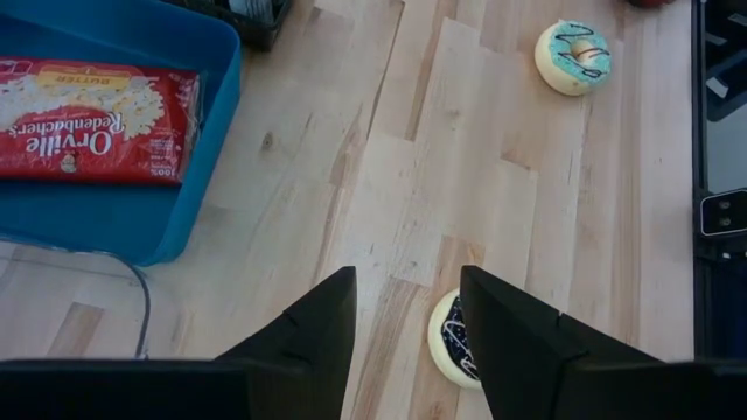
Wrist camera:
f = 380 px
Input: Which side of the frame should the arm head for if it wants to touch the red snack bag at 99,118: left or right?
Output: left
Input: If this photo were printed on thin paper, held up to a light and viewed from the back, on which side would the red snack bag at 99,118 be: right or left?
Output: right
